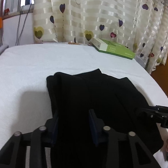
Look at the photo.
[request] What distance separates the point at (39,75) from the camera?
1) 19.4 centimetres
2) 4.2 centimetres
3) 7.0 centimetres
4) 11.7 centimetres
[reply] 1
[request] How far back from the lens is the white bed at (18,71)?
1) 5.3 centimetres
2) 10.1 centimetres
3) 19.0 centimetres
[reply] 3
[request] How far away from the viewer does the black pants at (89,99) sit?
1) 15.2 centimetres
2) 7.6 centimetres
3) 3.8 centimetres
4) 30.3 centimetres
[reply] 1
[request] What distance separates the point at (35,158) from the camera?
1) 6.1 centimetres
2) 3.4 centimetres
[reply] 2
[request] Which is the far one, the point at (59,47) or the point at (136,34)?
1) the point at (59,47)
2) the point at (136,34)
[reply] 2
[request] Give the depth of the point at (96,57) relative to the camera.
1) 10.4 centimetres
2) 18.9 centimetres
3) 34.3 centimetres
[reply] 3
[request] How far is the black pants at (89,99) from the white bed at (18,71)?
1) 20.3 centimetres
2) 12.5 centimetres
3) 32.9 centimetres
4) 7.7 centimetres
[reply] 1
